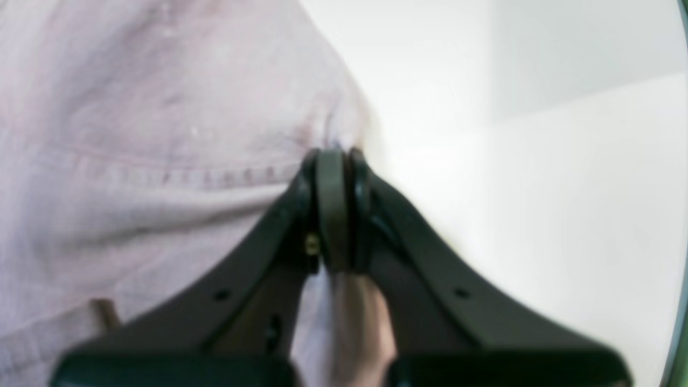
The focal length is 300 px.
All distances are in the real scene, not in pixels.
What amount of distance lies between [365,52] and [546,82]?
76mm

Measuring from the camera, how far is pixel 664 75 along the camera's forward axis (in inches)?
4.90

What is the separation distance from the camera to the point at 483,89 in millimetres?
120

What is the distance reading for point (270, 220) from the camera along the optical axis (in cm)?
8.4

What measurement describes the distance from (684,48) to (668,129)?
39 mm

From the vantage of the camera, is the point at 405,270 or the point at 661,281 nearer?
the point at 405,270

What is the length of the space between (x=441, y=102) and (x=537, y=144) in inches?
1.69

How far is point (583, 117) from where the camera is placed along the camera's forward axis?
12.1cm

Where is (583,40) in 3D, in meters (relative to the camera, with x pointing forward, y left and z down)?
(0.124, -0.102, -0.065)

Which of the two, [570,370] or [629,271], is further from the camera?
[629,271]

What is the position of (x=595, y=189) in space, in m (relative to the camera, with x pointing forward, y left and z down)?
(0.119, -0.103, -0.002)

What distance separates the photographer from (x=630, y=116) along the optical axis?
0.401ft

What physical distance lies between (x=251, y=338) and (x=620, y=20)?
0.186 meters

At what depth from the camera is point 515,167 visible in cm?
11.8

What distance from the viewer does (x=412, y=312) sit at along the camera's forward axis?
0.072 metres

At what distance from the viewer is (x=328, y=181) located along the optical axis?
0.311 ft

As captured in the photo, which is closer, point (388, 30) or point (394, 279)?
point (394, 279)
